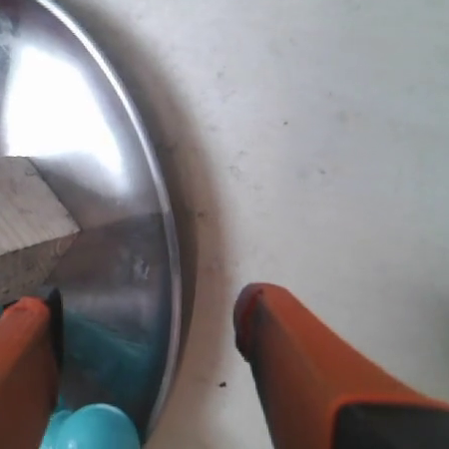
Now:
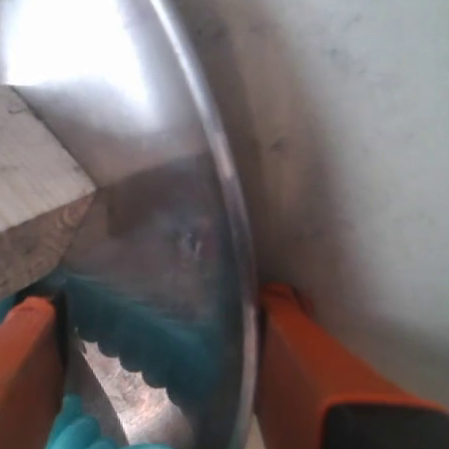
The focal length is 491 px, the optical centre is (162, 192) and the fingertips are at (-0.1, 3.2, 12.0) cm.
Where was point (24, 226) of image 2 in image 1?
[33, 248]
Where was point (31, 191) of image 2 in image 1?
[39, 226]
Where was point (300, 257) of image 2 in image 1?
[209, 282]
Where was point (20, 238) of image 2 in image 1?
[27, 257]
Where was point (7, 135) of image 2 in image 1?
[24, 189]
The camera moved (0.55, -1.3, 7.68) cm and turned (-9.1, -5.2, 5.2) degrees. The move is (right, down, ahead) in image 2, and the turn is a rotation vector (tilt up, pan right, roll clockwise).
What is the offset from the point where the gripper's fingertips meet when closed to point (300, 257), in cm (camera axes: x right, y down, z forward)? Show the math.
Same point in image 1: (209, 282)
Lens distortion: small
Corrected for the turn = (209, 282) rotated by (9.1, 5.2, -5.2) degrees = (258, 197)
Disparity in y = 197 - 257 = -60 px
Pixels from centre = 197 - 192 = 5 px
Depth = (focal length * move down - pixels from centre * move ahead) / disparity = (491 * (-1.3) - 5 * 7.68) / (-60) = (-638.3 - 38.4) / (-60) = -676.7 / (-60) = 11.3 cm
Right of the camera = (x - centre x) * depth / focal length = (300 - 162) * 11.3 / 491 = 3.2 cm
Down from the camera = (y - centre y) * depth / focal length = (257 - 192) * 11.3 / 491 = 1.5 cm
Offset = (right, down, depth) - fingertips = (3.2, 1.5, 11.3) - (-0.1, 3.2, 12.0) = (3.3, -1.7, -0.7) cm
Between the fingers? no
